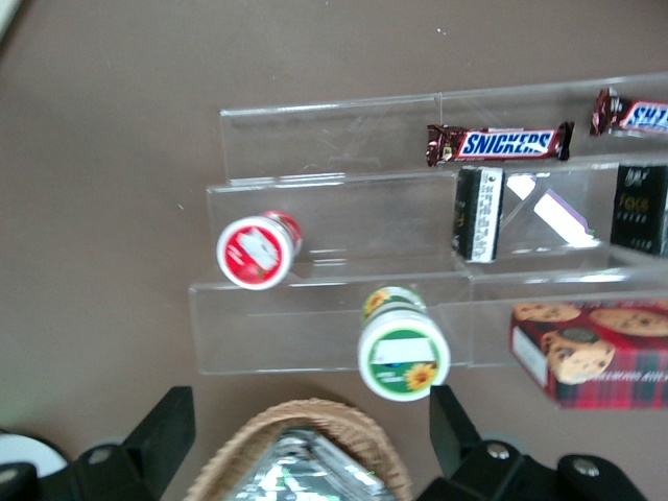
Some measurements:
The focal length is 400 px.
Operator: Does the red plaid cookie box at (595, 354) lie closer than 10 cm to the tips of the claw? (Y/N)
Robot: N
